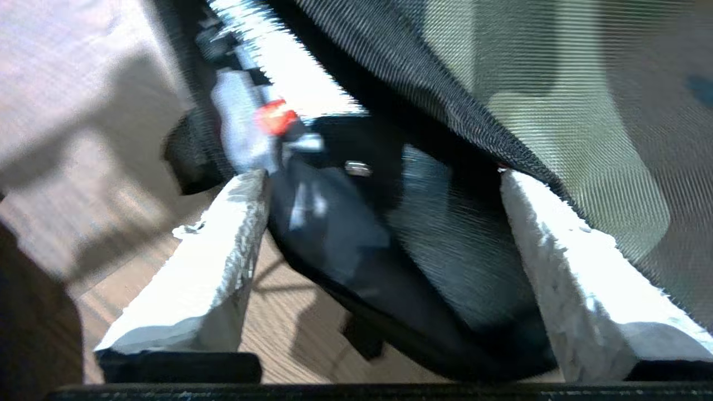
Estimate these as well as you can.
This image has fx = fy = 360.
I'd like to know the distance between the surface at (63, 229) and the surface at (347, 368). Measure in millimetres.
about 306 millimetres
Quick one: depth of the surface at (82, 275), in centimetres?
about 33.6 centimetres
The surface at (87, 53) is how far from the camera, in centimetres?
about 29.6 centimetres
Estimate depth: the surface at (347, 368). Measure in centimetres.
about 38.4 centimetres
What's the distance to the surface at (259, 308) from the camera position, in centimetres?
about 36.1 centimetres
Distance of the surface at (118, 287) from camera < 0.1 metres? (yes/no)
no
